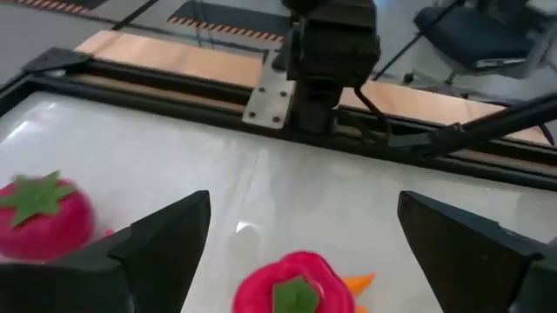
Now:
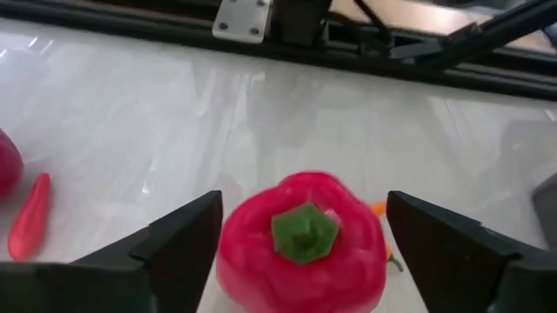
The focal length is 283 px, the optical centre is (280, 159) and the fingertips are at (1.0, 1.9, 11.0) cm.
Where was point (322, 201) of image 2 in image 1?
[311, 276]
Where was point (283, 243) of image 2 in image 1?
[278, 307]
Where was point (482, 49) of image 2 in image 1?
[474, 141]
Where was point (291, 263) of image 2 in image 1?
out of view
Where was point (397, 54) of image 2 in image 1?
[394, 143]
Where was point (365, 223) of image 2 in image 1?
[340, 296]
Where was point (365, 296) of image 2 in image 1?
out of view
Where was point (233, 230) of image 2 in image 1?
[244, 294]
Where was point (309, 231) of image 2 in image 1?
[295, 302]
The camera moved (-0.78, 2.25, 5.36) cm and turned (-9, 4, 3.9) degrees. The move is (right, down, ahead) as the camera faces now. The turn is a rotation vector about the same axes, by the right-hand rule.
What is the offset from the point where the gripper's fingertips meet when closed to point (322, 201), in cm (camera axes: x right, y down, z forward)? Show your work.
Match in image 1: (311, 276)
Lens distortion: small
Corrected for the turn = (311, 276) rotated by (9, -4, -3.9) degrees = (296, 225)
Disparity in x = 296 - 322 = -26 px
Pixels from centre = 296 - 280 = 16 px
Depth = (focal length · move right - pixels from centre · move ahead) / disparity = (283 · (-0.78) - 16 · 5.36) / (-26) = (-220.74 - 85.76) / (-26) = -306.5 / (-26) = 11.8 cm
Right of the camera = (x - centre x) · depth / focal length = (322 - 280) · 11.8 / 283 = 1.8 cm
Down from the camera = (y - centre y) · depth / focal length = (201 - 159) · 11.8 / 283 = 1.8 cm
From the fingertips = (right, down, depth) - fingertips = (1.8, 1.8, 11.8) - (1.0, 1.9, 11.0) = (0.8, -0.1, 0.8) cm
Between the fingers? maybe
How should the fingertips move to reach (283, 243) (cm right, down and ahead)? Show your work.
Match in image 1: (278, 307)
Lens distortion: small, but the shift is too small to rely on once the turn is undone
Estimated depth ≈ 10.6 cm
Right of the camera = (x - centre x) · depth / focal length = (283 - 280) · 10.6 / 283 = 0.1 cm
Down from the camera = (y - centre y) · depth / focal length = (243 - 159) · 10.6 / 283 = 3.1 cm
From the fingertips = (right, down, depth) - fingertips = (0.1, 3.1, 10.6) - (1.0, 1.9, 11.0) = (-0.9, 1.2, -0.4) cm
Between the fingers? maybe
